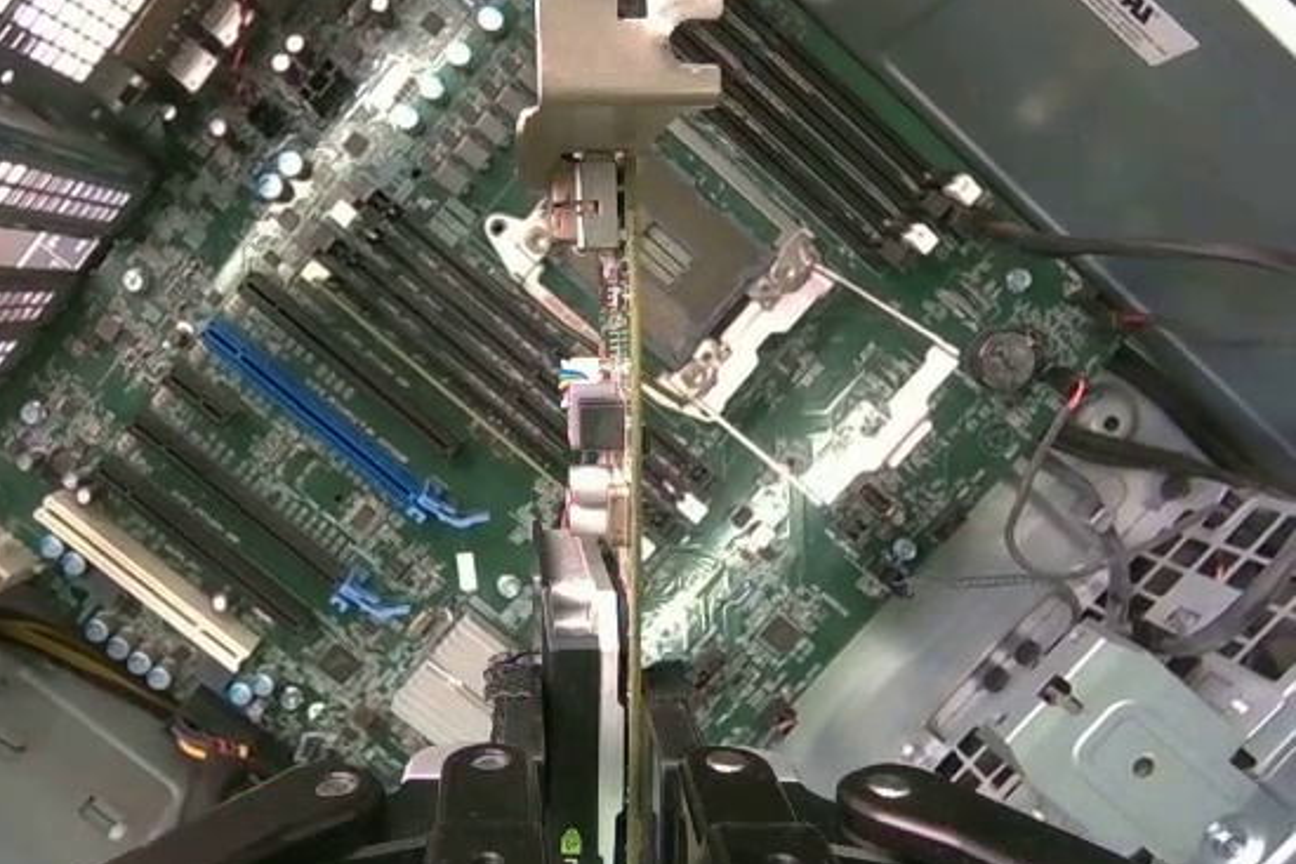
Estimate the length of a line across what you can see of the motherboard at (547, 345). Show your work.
Actual span ≈ 30.6 cm
Edges: (251, 720), (807, 18)
Span in the image = √((807 - 251)² + (720 - 18)²) = 896 px
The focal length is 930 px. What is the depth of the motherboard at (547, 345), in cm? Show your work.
Depth = focal length · actual span / span in the image = 930 · 30.6 / 896 = 31.8 cm
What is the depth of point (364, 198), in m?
0.297
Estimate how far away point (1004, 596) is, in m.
0.348
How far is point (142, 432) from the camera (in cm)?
31.6
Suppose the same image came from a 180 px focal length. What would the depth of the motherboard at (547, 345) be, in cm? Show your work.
Depth = focal length · actual span / span in the image = 180 · 30.6 / 896 = 6.1 cm
